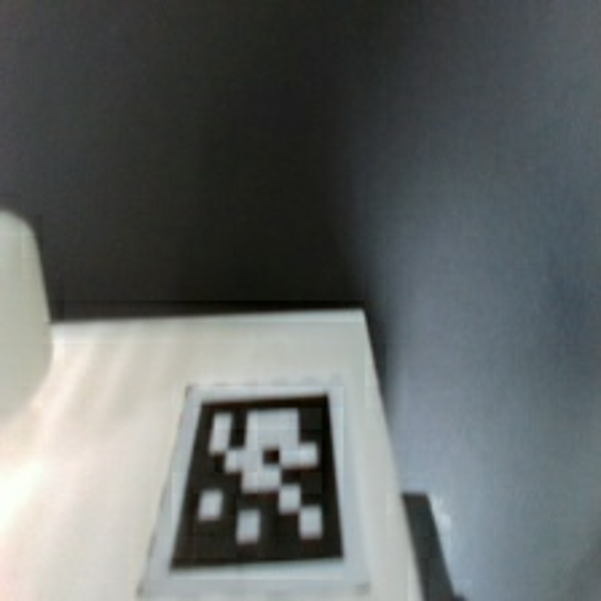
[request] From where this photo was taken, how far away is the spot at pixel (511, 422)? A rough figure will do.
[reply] about 91 mm
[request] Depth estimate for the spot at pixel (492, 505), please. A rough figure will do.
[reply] about 96 mm
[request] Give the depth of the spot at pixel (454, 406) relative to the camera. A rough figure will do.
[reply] about 90 mm
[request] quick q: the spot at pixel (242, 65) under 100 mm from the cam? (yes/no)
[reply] yes
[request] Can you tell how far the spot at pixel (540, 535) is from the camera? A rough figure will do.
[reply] about 97 mm
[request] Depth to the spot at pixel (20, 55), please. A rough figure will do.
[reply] about 76 mm
